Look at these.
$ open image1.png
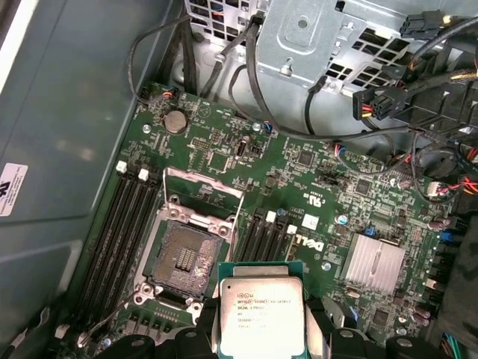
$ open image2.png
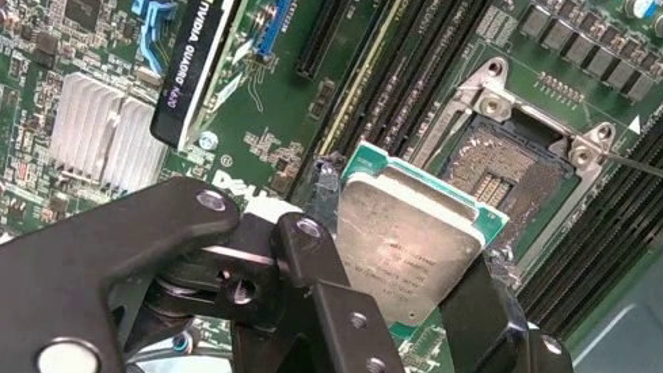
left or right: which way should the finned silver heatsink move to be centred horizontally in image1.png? left
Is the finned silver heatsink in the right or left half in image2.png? left
